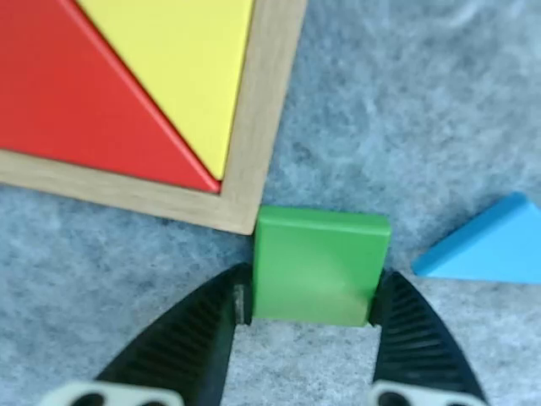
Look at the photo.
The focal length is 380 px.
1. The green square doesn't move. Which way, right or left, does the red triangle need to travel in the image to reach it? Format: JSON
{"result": "right"}
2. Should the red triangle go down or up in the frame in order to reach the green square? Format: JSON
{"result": "down"}
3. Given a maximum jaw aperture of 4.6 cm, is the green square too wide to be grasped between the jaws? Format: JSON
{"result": false}
